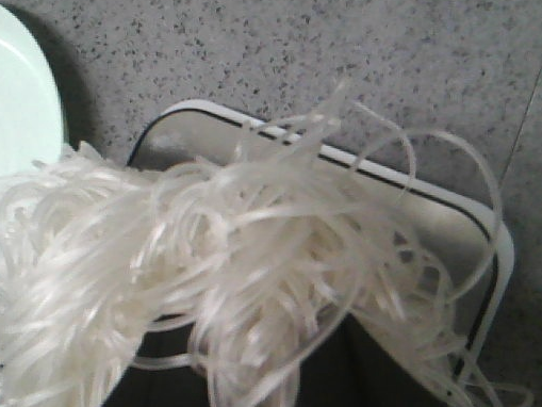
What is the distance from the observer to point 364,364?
3.40 inches

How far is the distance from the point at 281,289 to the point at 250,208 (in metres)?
0.020

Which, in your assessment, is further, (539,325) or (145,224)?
(539,325)

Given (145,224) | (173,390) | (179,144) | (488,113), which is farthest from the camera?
(488,113)

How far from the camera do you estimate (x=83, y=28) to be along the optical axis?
259 mm

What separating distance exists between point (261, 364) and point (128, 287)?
0.117 ft

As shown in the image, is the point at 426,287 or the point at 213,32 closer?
the point at 426,287

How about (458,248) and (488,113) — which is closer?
(458,248)

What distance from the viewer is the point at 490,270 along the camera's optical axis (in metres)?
0.173

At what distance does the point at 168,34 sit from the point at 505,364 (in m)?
0.202

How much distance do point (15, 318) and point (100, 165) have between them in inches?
1.68

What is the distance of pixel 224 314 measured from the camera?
9.8 cm

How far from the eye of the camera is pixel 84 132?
0.247 meters

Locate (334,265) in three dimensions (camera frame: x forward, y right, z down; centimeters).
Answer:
(10.8, 1.3, 1.3)

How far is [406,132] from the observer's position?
0.735 ft

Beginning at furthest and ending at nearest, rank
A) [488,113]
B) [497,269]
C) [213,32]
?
[213,32], [488,113], [497,269]

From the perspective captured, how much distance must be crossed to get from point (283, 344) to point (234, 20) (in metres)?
0.190

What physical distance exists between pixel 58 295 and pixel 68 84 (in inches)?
6.60

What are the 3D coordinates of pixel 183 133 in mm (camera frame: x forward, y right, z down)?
(198, -33, -27)

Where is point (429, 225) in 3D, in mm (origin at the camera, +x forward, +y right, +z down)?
(178, 52, 7)

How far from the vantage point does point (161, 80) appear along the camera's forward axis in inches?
9.73

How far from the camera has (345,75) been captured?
0.769 ft

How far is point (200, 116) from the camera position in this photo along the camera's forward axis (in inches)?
7.82
